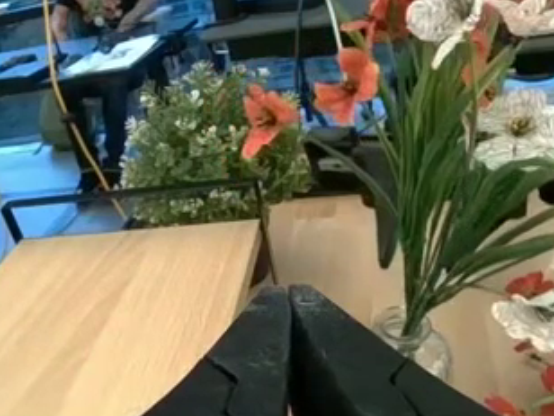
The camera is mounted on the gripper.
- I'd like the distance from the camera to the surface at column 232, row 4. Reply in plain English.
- The estimated depth of the surface at column 232, row 4 from the camera is 1.179 metres.
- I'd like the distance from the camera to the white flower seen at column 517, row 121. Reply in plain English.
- The estimated depth of the white flower seen at column 517, row 121 from the camera is 0.258 metres.
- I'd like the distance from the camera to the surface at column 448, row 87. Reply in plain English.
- The estimated depth of the surface at column 448, row 87 from the camera is 0.261 metres.
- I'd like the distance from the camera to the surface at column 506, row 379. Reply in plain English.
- The estimated depth of the surface at column 506, row 379 from the camera is 0.460 metres.
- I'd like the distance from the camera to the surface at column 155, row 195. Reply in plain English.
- The estimated depth of the surface at column 155, row 195 from the camera is 0.512 metres.
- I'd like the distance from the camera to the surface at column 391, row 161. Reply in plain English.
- The estimated depth of the surface at column 391, row 161 from the camera is 0.300 metres.
